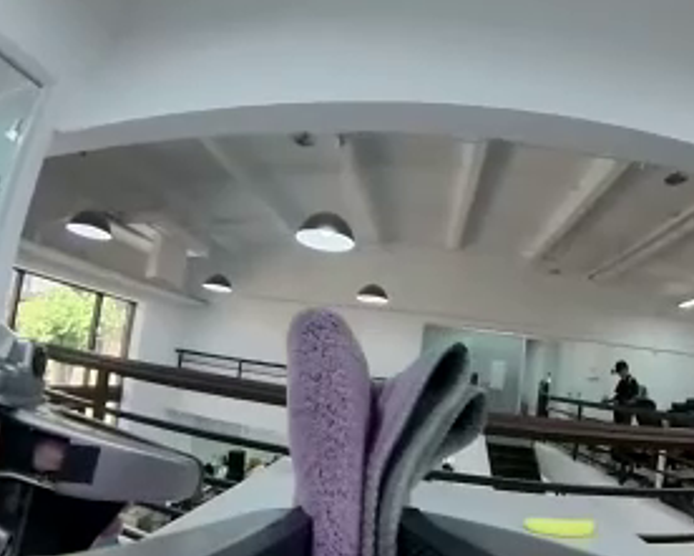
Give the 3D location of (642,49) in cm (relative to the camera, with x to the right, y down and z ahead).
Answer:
(138.2, -114.1, 142.1)

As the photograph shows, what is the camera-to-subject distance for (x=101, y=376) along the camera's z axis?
1.54 m

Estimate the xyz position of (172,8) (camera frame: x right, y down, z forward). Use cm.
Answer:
(-106.3, -166.9, 201.8)

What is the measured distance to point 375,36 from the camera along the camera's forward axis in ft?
5.40

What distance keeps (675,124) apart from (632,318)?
5175 mm

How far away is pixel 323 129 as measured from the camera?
1756 mm

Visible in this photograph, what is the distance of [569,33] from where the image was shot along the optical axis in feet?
4.90

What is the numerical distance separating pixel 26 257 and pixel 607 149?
6.36 m

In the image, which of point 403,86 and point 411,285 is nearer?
point 403,86

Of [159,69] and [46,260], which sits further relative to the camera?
[46,260]

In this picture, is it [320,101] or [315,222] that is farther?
[315,222]

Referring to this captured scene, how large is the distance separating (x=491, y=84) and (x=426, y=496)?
61.77 inches

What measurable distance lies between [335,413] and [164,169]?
5.94m

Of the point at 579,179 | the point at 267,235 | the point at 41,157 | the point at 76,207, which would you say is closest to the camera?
the point at 41,157

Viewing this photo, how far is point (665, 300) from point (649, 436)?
5.75 metres

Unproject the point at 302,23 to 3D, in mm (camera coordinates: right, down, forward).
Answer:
(-223, -1273, 1753)

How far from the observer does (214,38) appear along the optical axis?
1848mm

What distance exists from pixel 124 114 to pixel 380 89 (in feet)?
4.41

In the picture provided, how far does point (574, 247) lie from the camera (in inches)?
218.89

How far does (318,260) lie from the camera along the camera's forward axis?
647.5 cm

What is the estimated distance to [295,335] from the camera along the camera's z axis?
122 millimetres

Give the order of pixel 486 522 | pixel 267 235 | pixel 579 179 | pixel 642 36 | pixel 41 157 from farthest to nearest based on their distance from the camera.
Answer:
pixel 267 235 → pixel 579 179 → pixel 41 157 → pixel 642 36 → pixel 486 522

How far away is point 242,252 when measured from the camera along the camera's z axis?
6.78 metres
